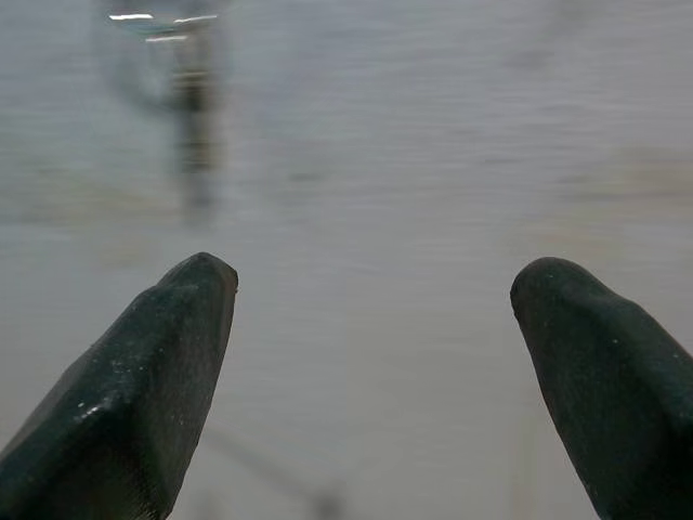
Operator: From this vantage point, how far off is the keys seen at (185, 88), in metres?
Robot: Approx. 0.168 m
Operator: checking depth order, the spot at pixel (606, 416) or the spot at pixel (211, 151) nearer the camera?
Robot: The spot at pixel (606, 416)
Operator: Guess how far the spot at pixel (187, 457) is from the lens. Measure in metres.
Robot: Approx. 0.075 m
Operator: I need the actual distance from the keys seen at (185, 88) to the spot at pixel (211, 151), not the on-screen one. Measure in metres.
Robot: Approx. 0.026 m
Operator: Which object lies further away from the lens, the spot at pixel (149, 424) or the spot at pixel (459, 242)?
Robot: The spot at pixel (459, 242)
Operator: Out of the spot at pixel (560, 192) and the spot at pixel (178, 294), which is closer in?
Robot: The spot at pixel (178, 294)
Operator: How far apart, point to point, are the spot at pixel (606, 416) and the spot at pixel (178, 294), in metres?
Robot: Approx. 0.074 m
